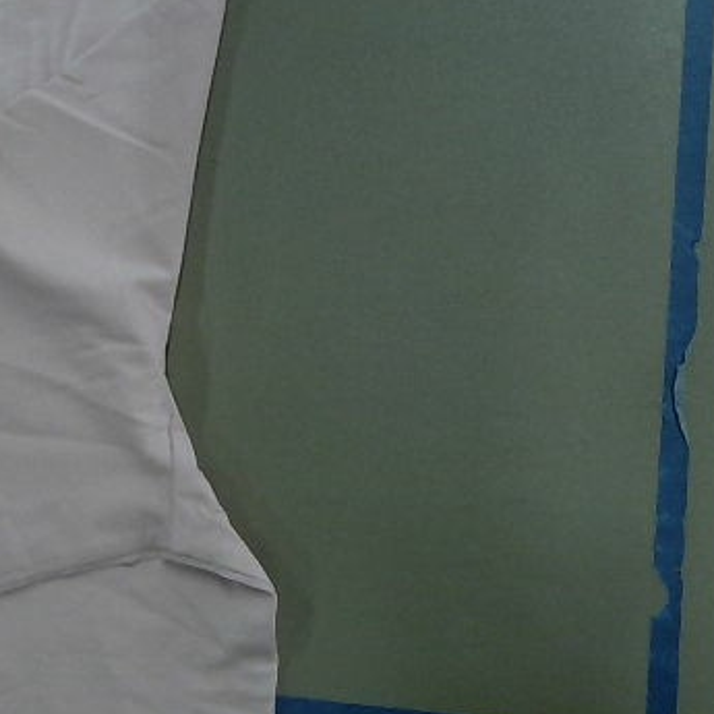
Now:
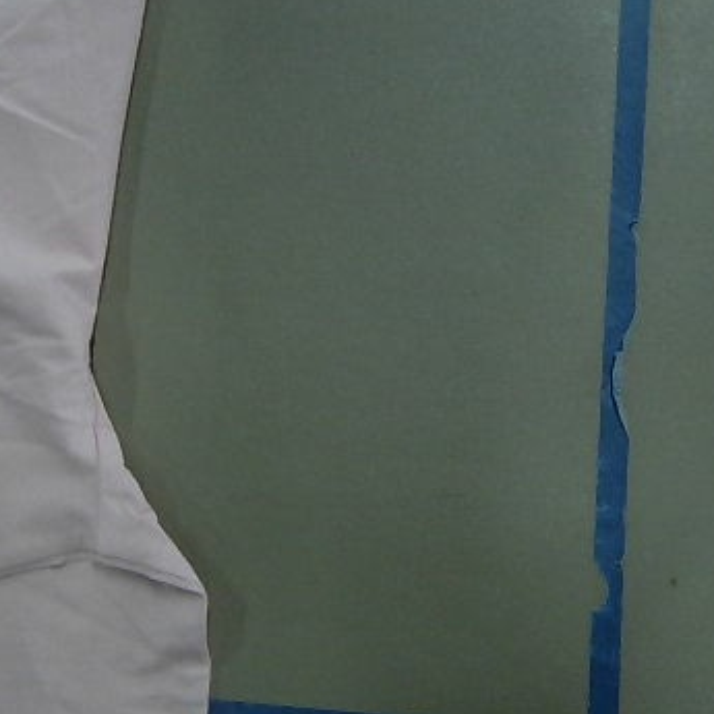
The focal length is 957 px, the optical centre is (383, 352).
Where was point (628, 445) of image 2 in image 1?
[688, 456]
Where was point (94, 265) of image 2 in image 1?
[170, 274]
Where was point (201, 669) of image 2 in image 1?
[269, 666]
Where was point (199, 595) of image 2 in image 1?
[269, 593]
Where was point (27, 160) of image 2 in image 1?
[107, 172]
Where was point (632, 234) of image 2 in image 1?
[694, 252]
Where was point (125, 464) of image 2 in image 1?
[198, 466]
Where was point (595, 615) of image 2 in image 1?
[654, 621]
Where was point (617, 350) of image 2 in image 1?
[679, 364]
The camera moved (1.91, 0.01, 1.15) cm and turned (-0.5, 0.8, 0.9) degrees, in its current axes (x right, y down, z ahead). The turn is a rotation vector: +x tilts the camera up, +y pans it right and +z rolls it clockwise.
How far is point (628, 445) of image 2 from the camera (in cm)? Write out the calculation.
Same point in image 1: (688, 456)
Lens distortion: small
With the camera's turn undone = (688, 456) rotated by (0.5, -0.8, -0.9) degrees = (675, 442)
Disparity in x = 675 - 628 = 47 px
Pixels from centre = 675 - 383 = 292 px
Depth = (focal length × move right - pixels from centre × move ahead) / disparity = (957 × 1.91 - 292 × 1.15) / 47 = (1827.87 - 335.8) / 47 = 1492.07 / 47 = 31.7 cm
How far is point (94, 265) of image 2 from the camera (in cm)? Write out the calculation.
Same point in image 1: (170, 274)
Lens distortion: small
With the camera's turn undone = (170, 274) rotated by (0.5, -0.8, -0.9) degrees = (154, 269)
Disparity in x = 154 - 94 = 60 px
Pixels from centre = 154 - 383 = -229 px
Depth = (focal length × move right - pixels from centre × move ahead) / disparity = (957 × 1.91 - (-229) × 1.15) / 60 = (1827.87 - (-263.35)) / 60 = 2091.22 / 60 = 34.9 cm
